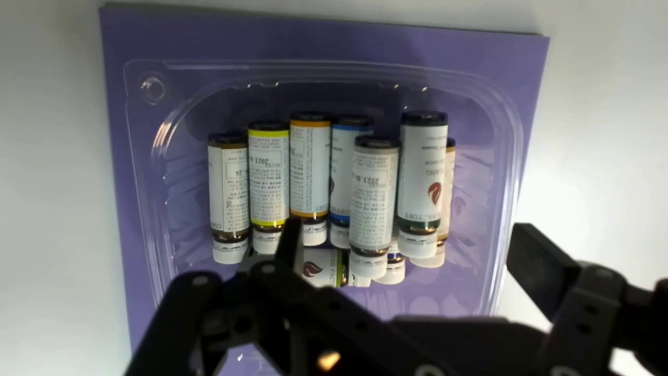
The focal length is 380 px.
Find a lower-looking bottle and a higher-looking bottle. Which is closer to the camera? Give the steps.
Lower-looking bottle: pixel (325, 269), depth: about 23.6 cm
Higher-looking bottle: pixel (309, 123), depth: about 21.1 cm
Comparison: 21.1 < 23.6
Answer: higher-looking bottle
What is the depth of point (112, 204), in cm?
25.4
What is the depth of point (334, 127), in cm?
21.6
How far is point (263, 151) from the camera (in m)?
0.21
